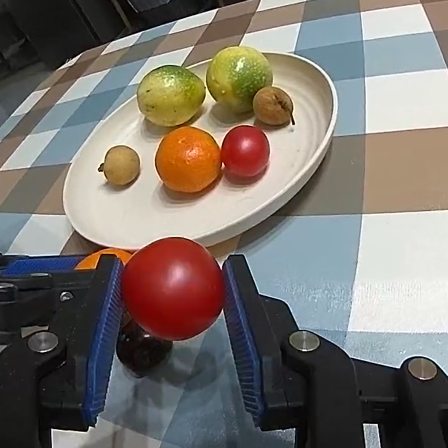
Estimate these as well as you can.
Prompt: With 12 o'clock as straight ahead, which is closer to the direction of the cream plate at (139, 213) for a viewer at the camera looking where it looks: 9 o'clock or 3 o'clock?
Response: 9 o'clock

Prompt: Is a small leftward camera yaw a good way to centre the cream plate at (139, 213)?
Response: yes

